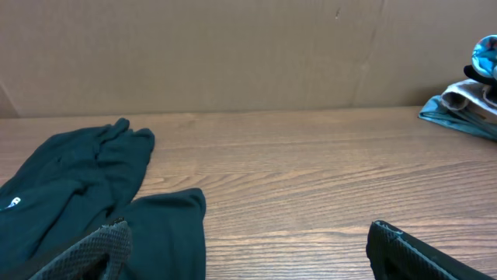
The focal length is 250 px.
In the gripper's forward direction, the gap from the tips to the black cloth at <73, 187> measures 19 cm.
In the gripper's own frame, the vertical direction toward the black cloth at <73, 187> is down.
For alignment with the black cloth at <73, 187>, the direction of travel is left.
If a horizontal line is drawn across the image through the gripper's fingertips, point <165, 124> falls above it.
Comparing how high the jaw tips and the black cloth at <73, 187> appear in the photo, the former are lower.
